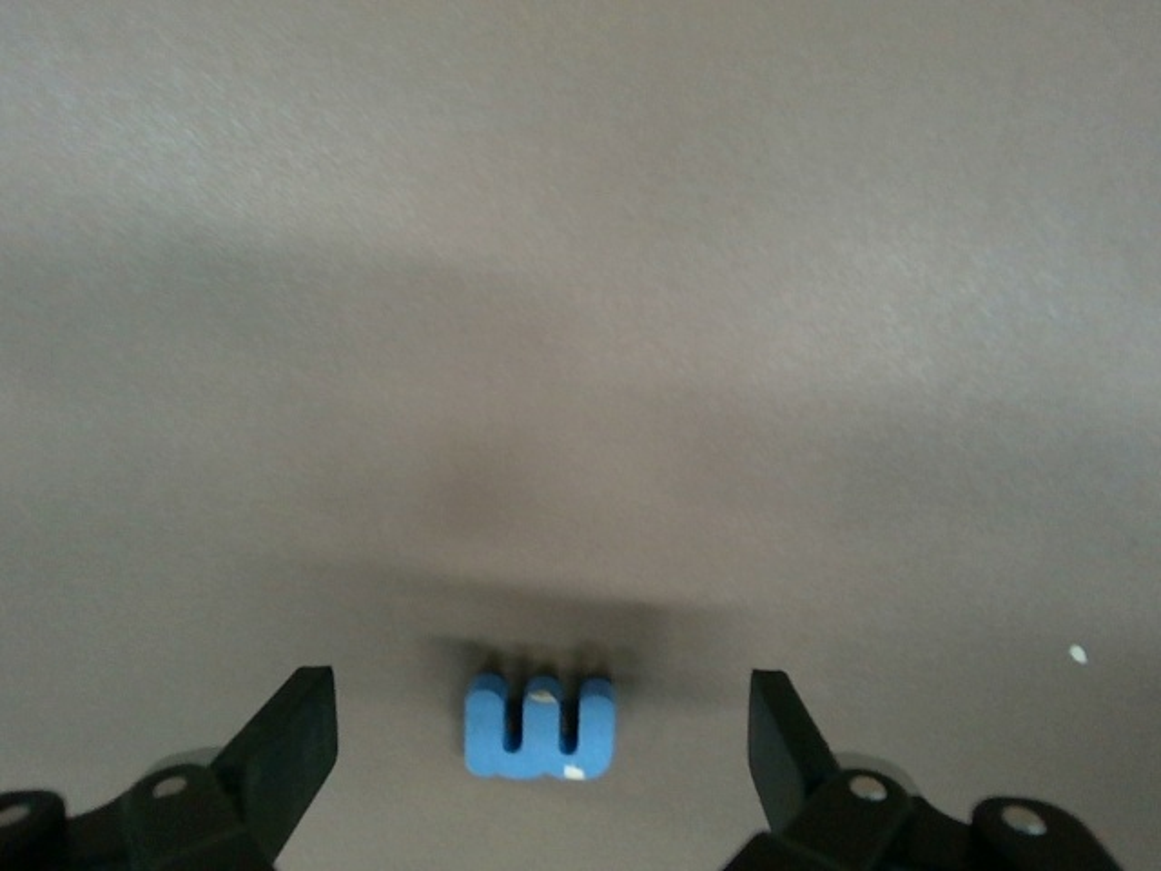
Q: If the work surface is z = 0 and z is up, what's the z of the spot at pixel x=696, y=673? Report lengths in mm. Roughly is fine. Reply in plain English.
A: It's 0 millimetres up.
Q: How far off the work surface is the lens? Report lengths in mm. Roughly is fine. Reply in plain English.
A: The camera is at 162 millimetres.
